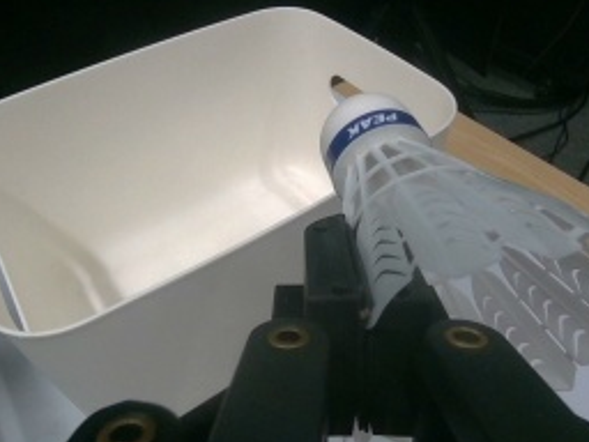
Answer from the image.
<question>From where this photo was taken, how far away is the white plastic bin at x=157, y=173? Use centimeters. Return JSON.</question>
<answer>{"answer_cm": 39.1}</answer>
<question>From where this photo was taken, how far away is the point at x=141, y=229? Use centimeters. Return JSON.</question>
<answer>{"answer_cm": 40.6}</answer>
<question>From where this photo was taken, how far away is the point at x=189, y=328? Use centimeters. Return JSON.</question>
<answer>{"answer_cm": 23.3}</answer>
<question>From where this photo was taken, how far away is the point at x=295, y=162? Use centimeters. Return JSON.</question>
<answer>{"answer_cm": 44.3}</answer>
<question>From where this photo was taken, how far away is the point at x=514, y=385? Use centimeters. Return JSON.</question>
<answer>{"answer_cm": 6.1}</answer>
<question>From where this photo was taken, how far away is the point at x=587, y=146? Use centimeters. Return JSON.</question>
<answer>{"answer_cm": 145.9}</answer>
